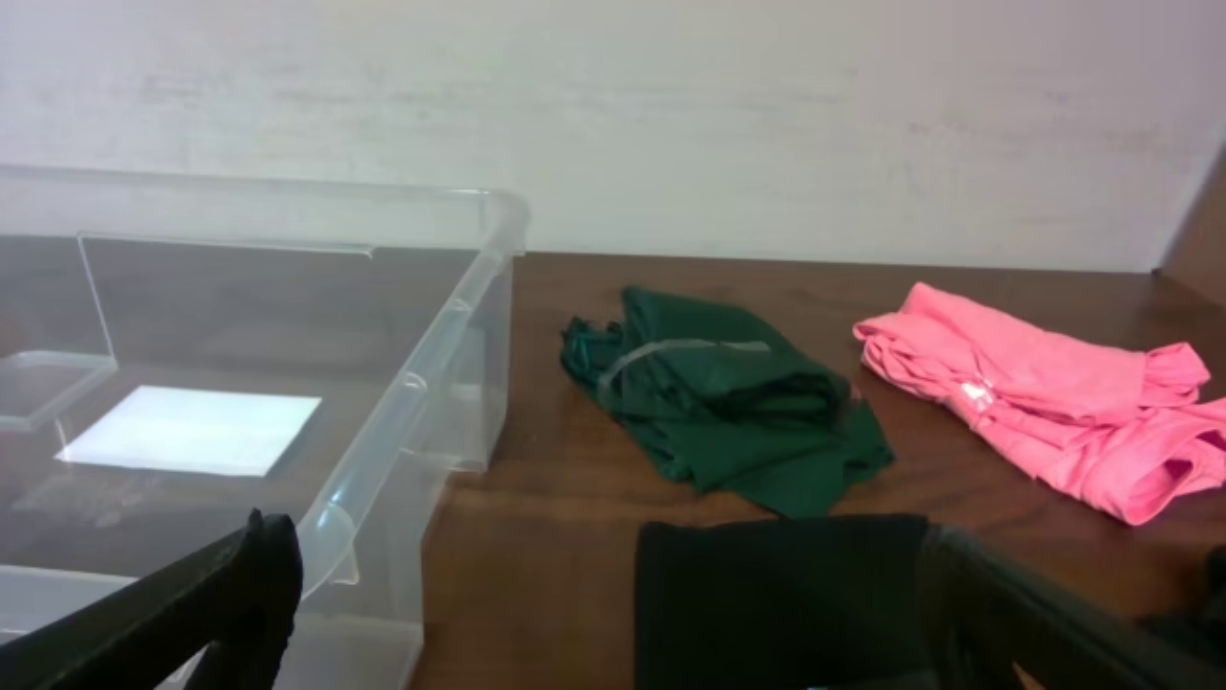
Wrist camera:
Input: More than 20 inches wide: is that true of the green garment near <748, 422>? Yes or no?
Output: no
Input: Let me know the depth of the container near <313, 290>.
Output: I'd say 14.9 inches.
Input: The green garment near <748, 422> — depth?
Output: Estimated at 13.8 inches.
Input: distance from camera to the pink garment near <1083, 409>?
Output: 14.3 inches.
